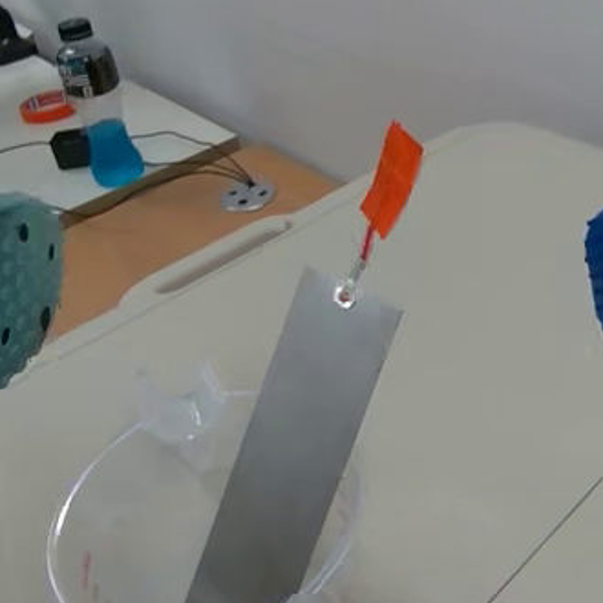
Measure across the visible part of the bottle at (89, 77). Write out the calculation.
Real size: about 22.3 cm
Opposite edges: (72, 19), (123, 185)
Size in pixels = sqrt((123 - 72)^2 + (185 - 19)^2) = 174 px
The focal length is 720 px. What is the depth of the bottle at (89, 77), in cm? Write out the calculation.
Distance = focal length * real size / size in pixels = 720 * 22.3 / 174 = 92.3 cm
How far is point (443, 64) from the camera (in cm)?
72.1
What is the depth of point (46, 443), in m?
0.347
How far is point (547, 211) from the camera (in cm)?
48.9
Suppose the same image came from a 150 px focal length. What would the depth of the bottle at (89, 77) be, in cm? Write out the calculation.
Distance = focal length * real size / size in pixels = 150 * 22.3 / 174 = 19.2 cm
